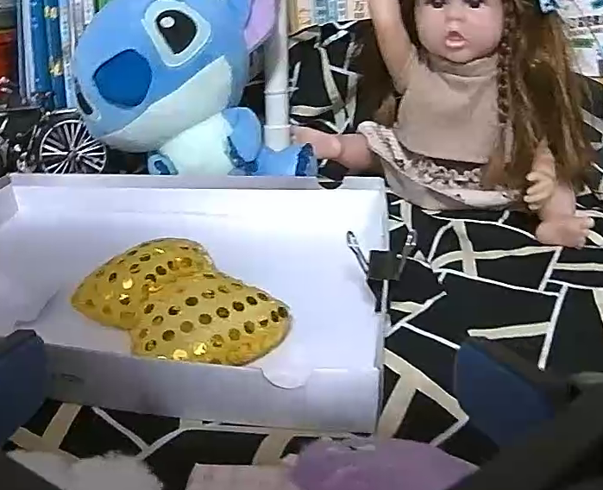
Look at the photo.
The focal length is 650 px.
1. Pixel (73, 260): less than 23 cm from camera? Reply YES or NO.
NO
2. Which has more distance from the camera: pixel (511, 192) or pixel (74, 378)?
Pixel (511, 192)
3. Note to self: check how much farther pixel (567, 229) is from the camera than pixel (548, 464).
About 34.7 cm
